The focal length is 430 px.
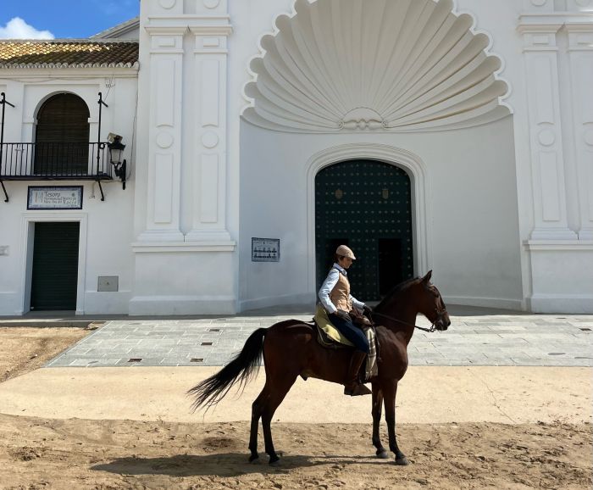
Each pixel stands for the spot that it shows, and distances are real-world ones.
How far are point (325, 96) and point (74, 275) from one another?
9.22 m

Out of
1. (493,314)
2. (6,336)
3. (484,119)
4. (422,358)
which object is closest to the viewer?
(422,358)

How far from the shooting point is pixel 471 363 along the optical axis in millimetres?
6547

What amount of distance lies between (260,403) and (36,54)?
13.8m

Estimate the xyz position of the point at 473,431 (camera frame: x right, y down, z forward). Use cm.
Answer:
(173, 182, 420)

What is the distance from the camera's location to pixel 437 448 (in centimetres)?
383

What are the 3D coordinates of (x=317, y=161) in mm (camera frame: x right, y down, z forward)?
(673, -2707, 13961)

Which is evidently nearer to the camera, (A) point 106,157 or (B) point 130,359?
(B) point 130,359

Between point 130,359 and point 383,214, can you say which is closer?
point 130,359

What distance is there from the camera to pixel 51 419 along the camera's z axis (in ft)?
15.0

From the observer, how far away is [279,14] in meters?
11.6

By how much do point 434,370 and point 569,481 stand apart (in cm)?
301

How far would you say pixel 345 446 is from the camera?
390 centimetres

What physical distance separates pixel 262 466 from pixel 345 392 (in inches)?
35.3

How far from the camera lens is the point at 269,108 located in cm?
1292

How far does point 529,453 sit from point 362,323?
73.0 inches

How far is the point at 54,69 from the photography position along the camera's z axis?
39.6 feet

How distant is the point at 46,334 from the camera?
354 inches

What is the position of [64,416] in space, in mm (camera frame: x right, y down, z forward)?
(-2500, 1851, 4645)

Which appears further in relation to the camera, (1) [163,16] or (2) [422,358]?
(1) [163,16]

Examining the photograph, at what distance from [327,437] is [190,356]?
3.59 meters

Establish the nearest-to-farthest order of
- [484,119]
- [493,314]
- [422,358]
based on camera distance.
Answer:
[422,358], [493,314], [484,119]

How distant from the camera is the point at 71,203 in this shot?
468 inches
